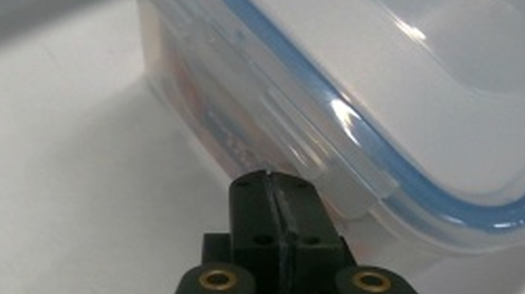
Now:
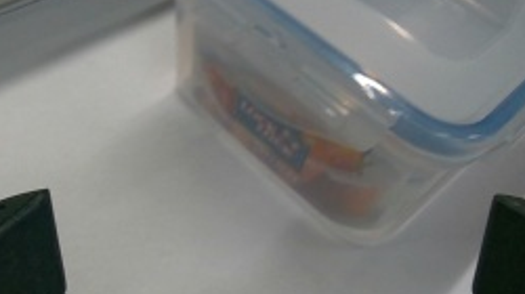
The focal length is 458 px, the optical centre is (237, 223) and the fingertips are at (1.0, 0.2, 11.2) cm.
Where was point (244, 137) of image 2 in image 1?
[214, 149]
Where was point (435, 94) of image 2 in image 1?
[452, 149]
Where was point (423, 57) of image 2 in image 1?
[443, 84]
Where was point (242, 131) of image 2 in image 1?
[211, 141]
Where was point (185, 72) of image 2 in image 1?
[152, 57]
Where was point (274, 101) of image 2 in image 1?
[240, 120]
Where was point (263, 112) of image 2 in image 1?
[231, 127]
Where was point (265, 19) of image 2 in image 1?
[224, 13]
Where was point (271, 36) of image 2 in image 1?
[231, 38]
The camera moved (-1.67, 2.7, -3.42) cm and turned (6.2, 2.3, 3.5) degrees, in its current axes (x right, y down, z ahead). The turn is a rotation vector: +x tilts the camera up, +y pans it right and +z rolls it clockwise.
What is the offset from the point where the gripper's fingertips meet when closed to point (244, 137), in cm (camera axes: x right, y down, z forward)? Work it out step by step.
In image 1: (214, 149)
Lens distortion: small
With the camera's turn undone = (214, 149) rotated by (-6.2, -2.3, -3.5) degrees = (193, 201)
Shift in y = 201 - 137 = 64 px
Pixels from centre = 201 - 223 = -22 px
Depth = (focal length * move down - pixels from centre * move ahead) / shift = (458 * 2.7 - (-22) * (-3.42)) / 64 = (1236.6 - 75.24) / 64 = 1161.36 / 64 = 18.1 cm
Right of the camera = (x - centre x) * depth / focal length = (244 - 237) * 18.1 / 458 = 0.3 cm
Down from the camera = (y - centre y) * depth / focal length = (137 - 223) * 18.1 / 458 = -3.4 cm
From the fingertips = (right, down, depth) - fingertips = (0.3, -3.4, 18.1) - (1.0, 0.2, 11.2) = (-0.7, -3.6, 6.9) cm
Would closing now pinch that exact spot? no
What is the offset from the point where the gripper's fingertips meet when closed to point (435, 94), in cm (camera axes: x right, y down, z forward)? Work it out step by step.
In image 1: (452, 149)
Lens distortion: small
With the camera's turn undone = (452, 149) rotated by (-6.2, -2.3, -3.5) degrees = (424, 188)
Shift in y = 188 - 94 = 94 px
Pixels from centre = 188 - 223 = -35 px
Depth = (focal length * move down - pixels from centre * move ahead) / shift = (458 * 2.7 - (-35) * (-3.42)) / 94 = (1236.6 - 119.7) / 94 = 1116.9 / 94 = 11.9 cm
Right of the camera = (x - centre x) * depth / focal length = (435 - 237) * 11.9 / 458 = 5.1 cm
Down from the camera = (y - centre y) * depth / focal length = (94 - 223) * 11.9 / 458 = -3.4 cm
From the fingertips = (right, down, depth) - fingertips = (5.1, -3.4, 11.9) - (1.0, 0.2, 11.2) = (4.1, -3.6, 0.7) cm
Would closing now pinch that exact spot? no
